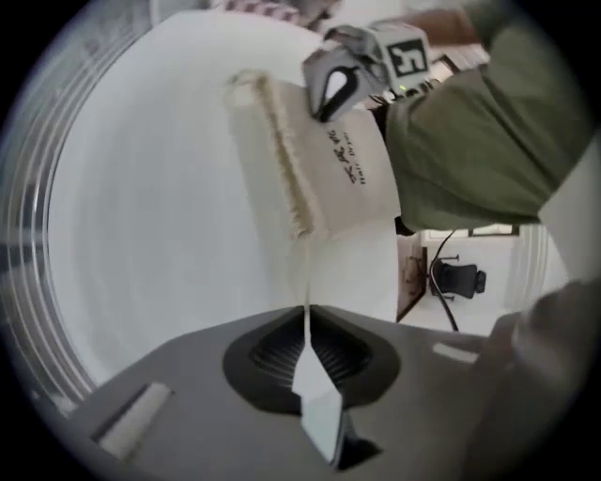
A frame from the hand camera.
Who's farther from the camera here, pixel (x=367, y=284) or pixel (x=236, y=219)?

pixel (x=367, y=284)

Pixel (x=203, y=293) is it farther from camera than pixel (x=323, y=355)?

Yes

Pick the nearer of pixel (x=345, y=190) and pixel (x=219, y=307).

pixel (x=219, y=307)

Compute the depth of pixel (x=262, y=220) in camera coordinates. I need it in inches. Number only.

6.1

